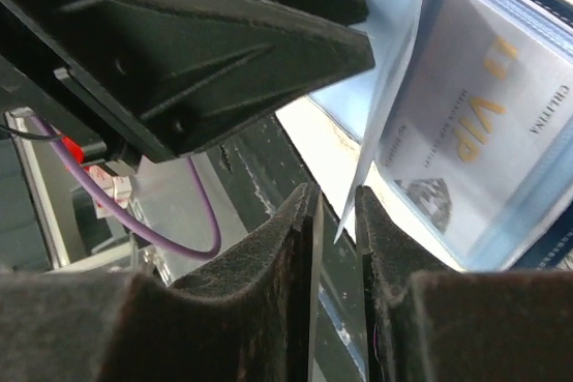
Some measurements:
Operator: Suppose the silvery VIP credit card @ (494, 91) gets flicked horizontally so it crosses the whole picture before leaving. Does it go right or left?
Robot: Left.
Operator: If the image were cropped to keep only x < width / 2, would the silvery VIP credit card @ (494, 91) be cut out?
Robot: Yes.
